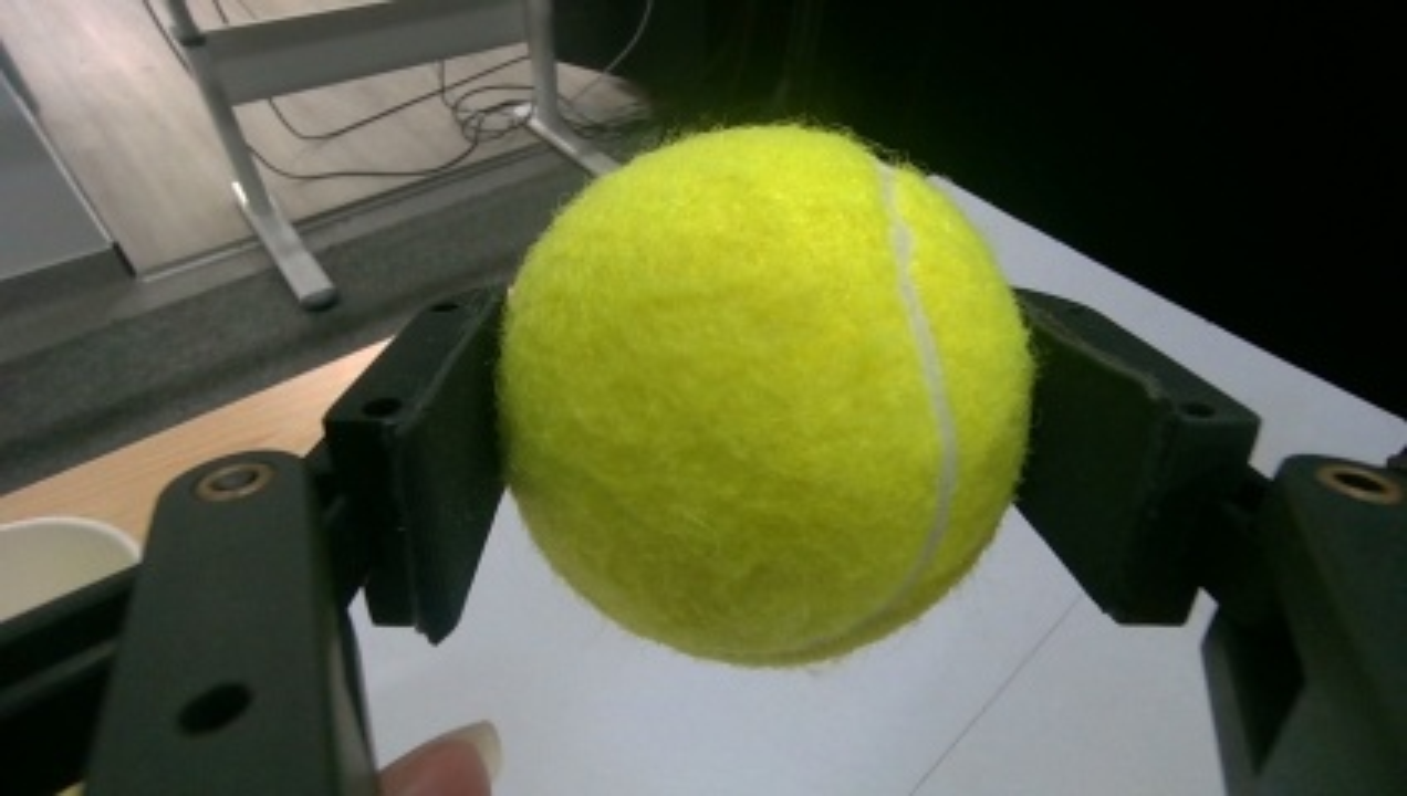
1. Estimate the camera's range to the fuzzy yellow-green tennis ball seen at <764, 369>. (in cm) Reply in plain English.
In camera coordinates, the fuzzy yellow-green tennis ball seen at <764, 369> has a depth of 7.6 cm.
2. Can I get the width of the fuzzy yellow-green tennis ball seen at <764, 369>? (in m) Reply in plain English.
Edge to edge, the fuzzy yellow-green tennis ball seen at <764, 369> spans 0.066 m.
